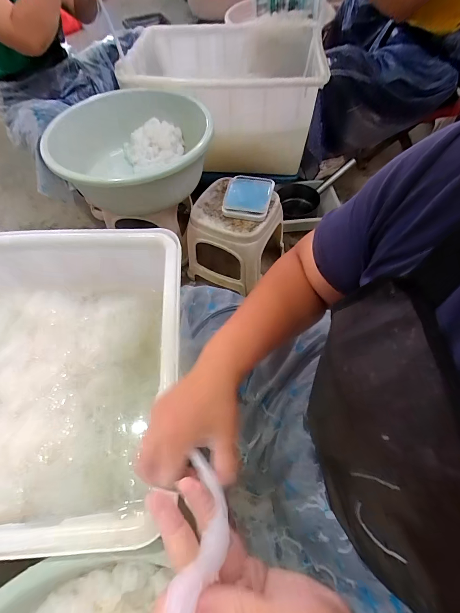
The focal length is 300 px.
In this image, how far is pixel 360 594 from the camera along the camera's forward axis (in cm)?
34.5

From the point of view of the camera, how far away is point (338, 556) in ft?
1.141

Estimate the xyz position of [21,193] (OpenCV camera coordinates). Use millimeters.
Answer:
(-830, -452, 1204)

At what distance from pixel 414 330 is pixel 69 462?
0.566 m

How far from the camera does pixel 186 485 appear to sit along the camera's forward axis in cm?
20.9

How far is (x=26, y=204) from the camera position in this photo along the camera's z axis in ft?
3.977

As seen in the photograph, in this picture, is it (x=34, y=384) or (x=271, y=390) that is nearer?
(x=271, y=390)

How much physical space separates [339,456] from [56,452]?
1.610ft

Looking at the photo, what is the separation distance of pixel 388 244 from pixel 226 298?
1.151ft

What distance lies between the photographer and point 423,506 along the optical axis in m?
0.189

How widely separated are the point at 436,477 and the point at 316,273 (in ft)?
0.727

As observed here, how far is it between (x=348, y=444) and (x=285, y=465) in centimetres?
21.4

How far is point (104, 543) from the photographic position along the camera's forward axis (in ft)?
1.132

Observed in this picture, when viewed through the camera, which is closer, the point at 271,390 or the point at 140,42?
the point at 271,390

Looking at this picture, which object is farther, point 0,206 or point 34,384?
point 0,206

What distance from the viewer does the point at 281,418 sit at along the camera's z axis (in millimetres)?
469

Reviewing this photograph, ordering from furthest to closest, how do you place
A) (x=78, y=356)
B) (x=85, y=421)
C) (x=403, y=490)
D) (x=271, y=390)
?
1. (x=78, y=356)
2. (x=85, y=421)
3. (x=271, y=390)
4. (x=403, y=490)

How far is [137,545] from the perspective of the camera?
34.3cm

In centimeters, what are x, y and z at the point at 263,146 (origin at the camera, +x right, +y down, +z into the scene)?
(13.4, -63.8, 120.4)

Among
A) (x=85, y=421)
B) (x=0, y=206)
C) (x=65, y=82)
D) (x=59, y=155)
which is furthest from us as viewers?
(x=0, y=206)

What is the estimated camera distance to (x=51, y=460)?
1.696 ft

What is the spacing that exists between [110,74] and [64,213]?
55.9 cm

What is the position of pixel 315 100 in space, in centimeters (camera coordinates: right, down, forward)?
(30.7, -74.1, 108.8)
